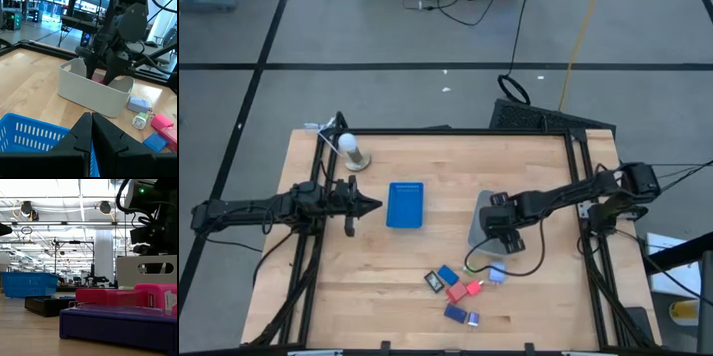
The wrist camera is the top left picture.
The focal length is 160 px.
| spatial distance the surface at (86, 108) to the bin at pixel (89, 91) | 0.054 m |
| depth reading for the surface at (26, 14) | 4.263 m |
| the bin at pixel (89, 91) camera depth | 0.412 m |
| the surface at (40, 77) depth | 0.530 m |
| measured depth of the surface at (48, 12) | 4.459 m |
